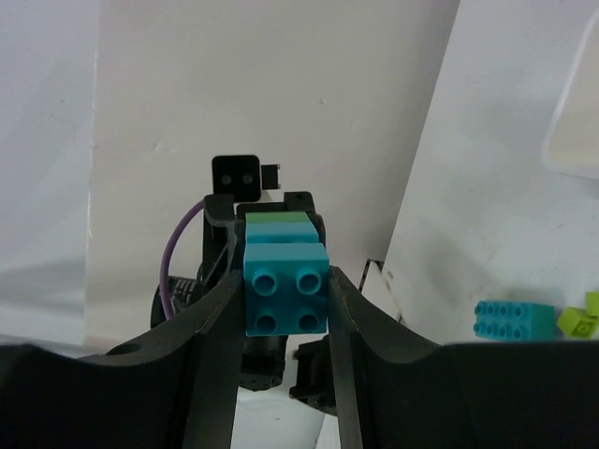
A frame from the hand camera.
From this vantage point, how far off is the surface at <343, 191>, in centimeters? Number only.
70.3
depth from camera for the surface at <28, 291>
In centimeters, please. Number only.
77.9
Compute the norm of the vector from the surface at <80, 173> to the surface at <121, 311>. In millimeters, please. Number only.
285
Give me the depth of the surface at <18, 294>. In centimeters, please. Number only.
78.1
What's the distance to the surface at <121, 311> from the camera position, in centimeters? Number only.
74.5
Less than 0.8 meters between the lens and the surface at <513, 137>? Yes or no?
Yes.
